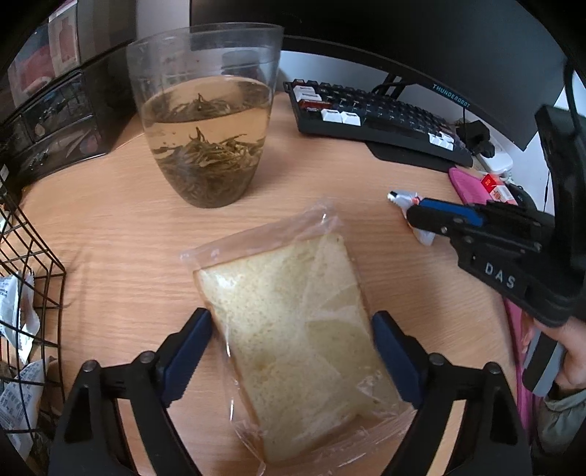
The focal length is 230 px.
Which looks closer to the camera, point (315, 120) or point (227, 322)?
point (227, 322)

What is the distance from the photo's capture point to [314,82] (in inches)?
9.56

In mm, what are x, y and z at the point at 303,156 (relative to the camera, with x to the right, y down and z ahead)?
(12, -89, 204)

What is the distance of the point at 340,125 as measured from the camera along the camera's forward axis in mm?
218

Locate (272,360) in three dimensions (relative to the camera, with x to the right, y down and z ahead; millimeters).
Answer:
(-9, 54, 100)

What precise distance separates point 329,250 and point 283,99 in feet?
0.86

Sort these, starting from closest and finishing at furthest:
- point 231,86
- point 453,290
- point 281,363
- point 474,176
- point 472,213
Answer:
point 231,86 → point 281,363 → point 472,213 → point 453,290 → point 474,176

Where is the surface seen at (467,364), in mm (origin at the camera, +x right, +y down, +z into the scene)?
(145, 95, 123)

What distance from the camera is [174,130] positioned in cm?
8.9

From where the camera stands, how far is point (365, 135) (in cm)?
22.8

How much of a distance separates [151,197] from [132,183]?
0.04 m

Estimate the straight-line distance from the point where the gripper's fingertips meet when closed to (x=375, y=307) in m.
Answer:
0.06

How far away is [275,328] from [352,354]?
0.142 ft

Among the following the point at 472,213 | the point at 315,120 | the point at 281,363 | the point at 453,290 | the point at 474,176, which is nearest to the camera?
the point at 281,363

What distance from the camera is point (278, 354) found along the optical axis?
102mm

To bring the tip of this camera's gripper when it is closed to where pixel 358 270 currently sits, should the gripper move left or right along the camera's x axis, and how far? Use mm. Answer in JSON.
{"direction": "right", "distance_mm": 47}

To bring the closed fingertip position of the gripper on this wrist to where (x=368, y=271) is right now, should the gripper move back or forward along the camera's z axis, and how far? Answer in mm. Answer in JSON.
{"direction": "forward", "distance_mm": 22}

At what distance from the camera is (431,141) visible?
24.6 cm

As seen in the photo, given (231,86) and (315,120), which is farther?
(315,120)

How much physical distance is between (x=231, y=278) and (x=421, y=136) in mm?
304

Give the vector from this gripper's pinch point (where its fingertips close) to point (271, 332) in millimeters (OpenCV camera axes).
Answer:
(-9, 6, -25)

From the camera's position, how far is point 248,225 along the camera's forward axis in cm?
15.6

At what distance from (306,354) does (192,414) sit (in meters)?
0.07

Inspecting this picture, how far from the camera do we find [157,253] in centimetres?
13.5

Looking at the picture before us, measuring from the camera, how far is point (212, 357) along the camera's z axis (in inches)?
4.34

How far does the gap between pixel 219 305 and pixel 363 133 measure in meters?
0.23

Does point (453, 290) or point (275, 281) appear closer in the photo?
point (275, 281)
